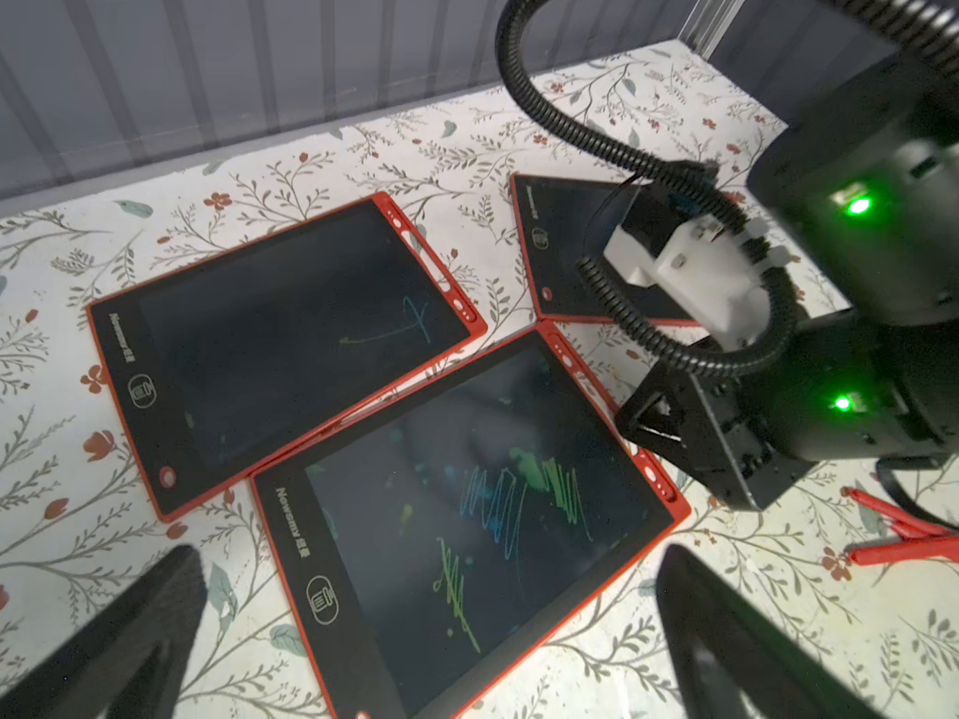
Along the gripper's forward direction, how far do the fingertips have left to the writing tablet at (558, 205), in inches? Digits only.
13.1
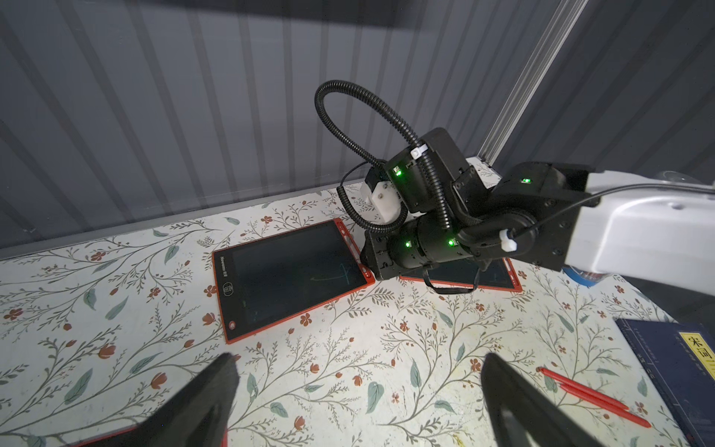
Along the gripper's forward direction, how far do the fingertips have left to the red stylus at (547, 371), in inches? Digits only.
6.5
